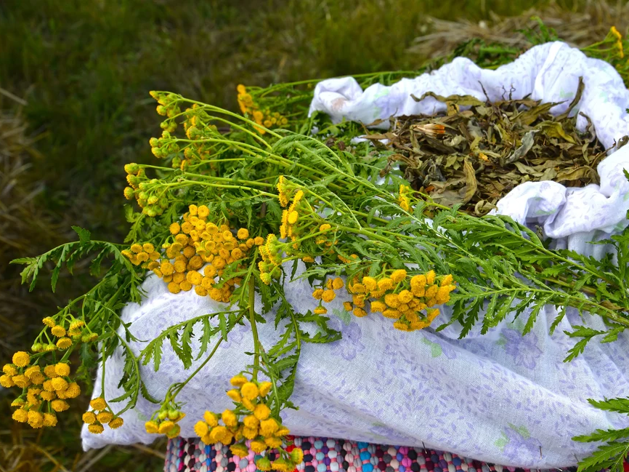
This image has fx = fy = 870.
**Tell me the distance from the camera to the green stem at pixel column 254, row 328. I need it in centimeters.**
Approx. 48.1 cm

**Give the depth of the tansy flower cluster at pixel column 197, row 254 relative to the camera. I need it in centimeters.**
Approx. 52.1 cm

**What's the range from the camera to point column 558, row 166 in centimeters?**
Approx. 59.5 cm

